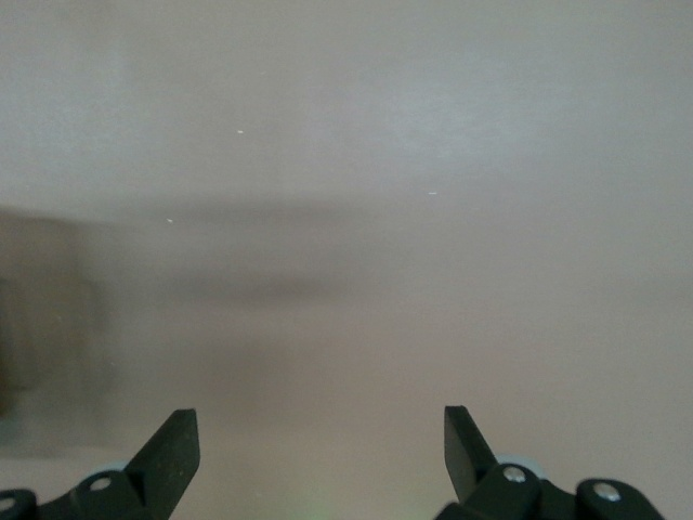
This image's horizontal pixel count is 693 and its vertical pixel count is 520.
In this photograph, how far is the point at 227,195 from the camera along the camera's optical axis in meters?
0.551

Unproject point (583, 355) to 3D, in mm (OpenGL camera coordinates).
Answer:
(322, -130, -573)

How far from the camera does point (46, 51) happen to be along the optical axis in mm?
522

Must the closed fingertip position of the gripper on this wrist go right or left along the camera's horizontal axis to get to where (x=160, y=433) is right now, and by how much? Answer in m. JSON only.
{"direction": "left", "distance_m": 0.049}

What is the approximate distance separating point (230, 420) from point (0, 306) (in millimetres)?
375

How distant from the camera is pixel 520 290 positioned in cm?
55.7

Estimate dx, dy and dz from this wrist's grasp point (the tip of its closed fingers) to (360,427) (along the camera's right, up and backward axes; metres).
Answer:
(0.027, -0.186, -0.457)

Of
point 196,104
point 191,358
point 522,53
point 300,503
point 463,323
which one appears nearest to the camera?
point 522,53

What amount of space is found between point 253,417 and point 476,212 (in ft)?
1.431

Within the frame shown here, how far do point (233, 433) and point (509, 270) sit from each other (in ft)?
1.541

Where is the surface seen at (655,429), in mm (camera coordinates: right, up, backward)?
(437, -239, -592)

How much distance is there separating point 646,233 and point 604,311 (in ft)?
0.370

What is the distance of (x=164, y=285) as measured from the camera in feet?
1.921

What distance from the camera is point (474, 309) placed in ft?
1.859

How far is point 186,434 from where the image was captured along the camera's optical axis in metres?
0.141

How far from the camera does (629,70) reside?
19.15 inches

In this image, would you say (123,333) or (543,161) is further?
(123,333)

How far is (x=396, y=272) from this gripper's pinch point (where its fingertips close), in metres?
0.407

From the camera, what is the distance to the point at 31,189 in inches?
22.16

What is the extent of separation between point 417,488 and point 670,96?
0.626 meters

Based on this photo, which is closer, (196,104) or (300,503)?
(196,104)

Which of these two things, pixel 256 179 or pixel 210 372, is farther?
pixel 210 372

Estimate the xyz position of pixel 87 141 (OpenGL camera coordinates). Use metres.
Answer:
(-0.344, 0.158, -0.545)

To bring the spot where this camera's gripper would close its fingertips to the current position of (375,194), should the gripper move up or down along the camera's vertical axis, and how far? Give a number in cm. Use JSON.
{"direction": "up", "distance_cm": 14.6}

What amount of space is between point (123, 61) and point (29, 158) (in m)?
0.187

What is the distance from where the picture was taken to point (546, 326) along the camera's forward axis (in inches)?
22.29

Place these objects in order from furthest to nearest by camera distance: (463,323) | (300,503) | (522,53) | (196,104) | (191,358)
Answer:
(300,503) > (191,358) > (463,323) > (196,104) > (522,53)
